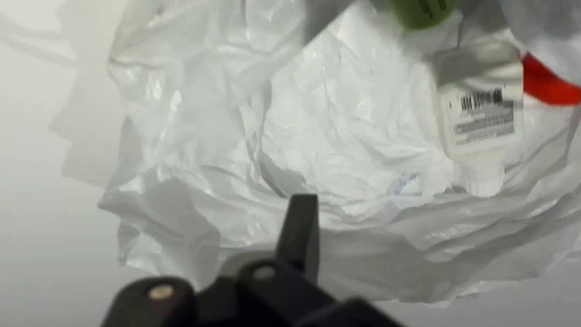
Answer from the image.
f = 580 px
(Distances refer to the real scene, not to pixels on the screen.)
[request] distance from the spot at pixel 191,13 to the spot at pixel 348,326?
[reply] ~0.218 meters
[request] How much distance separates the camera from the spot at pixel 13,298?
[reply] ~0.558 meters
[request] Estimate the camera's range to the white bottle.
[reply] ~0.366 meters
